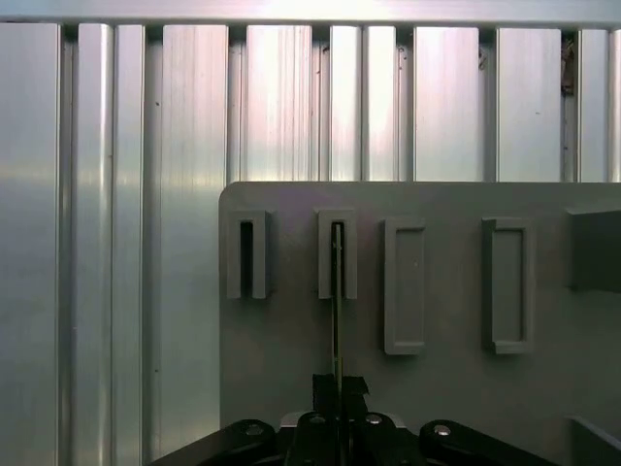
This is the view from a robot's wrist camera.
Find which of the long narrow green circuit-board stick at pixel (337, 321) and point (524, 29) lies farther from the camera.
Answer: point (524, 29)
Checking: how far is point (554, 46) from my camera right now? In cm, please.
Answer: 18.2
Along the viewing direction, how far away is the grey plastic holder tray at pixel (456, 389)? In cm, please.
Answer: 17.3
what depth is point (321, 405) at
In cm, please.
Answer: 13.1
